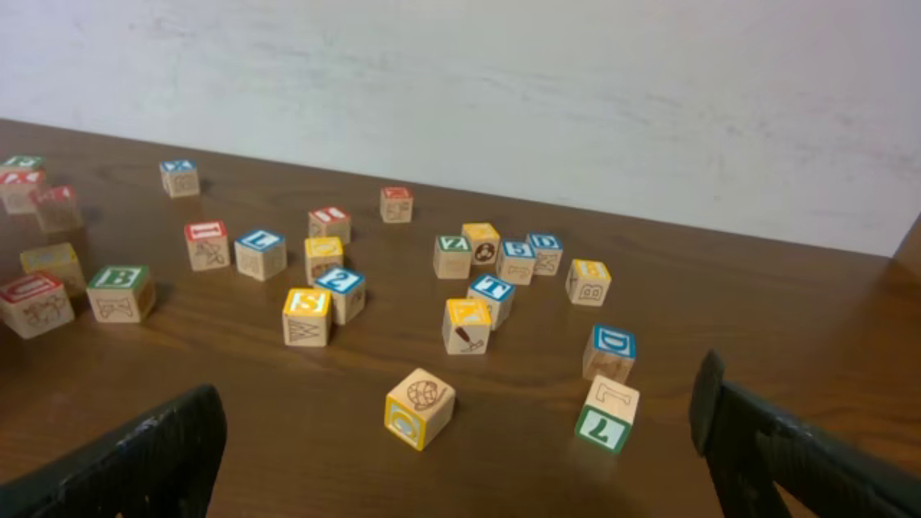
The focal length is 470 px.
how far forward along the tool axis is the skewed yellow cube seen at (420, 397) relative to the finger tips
Around 14.1 centimetres to go.
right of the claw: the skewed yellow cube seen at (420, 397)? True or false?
false
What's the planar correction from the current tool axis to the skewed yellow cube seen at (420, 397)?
It's 2.1 centimetres to the left and 11.6 centimetres down.
